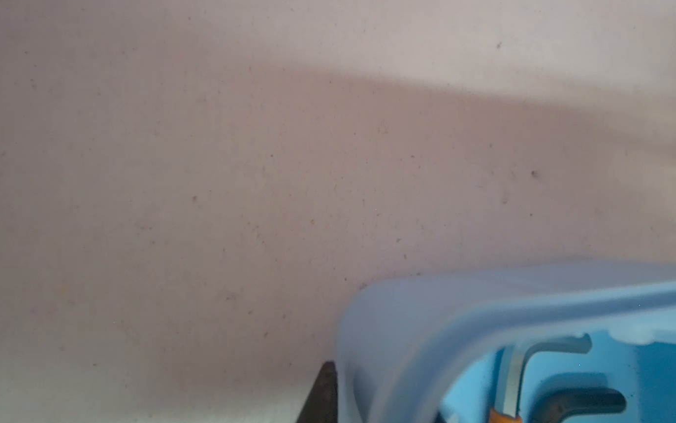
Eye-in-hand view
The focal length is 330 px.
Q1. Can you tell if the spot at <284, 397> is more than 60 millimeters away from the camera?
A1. Yes.

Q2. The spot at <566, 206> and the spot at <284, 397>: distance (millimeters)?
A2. 139 millimeters.

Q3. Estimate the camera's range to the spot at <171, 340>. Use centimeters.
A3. 11.2 centimeters.

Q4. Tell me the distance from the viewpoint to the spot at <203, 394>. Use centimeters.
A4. 11.4 centimeters.

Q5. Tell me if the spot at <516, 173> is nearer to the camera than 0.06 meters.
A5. No.

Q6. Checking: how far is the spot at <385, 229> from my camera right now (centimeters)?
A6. 12.6 centimeters.

